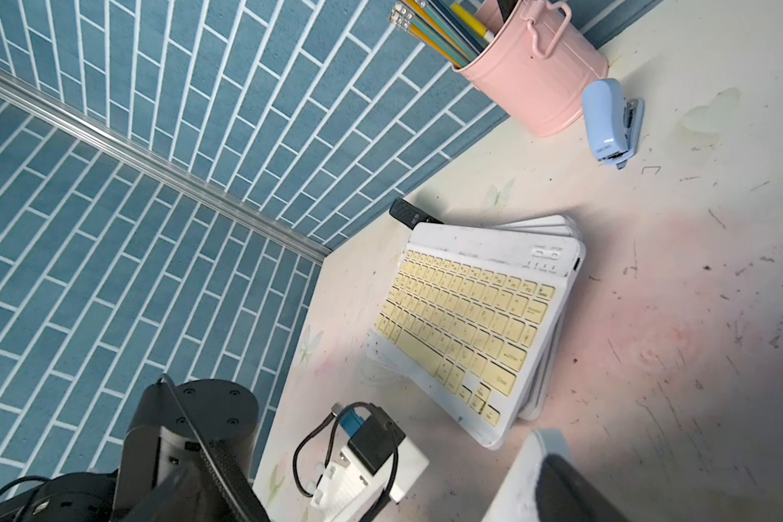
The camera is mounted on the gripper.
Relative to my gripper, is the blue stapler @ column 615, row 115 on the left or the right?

right

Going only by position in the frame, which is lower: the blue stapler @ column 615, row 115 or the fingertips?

the fingertips

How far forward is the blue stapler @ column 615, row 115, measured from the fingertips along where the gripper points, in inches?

10

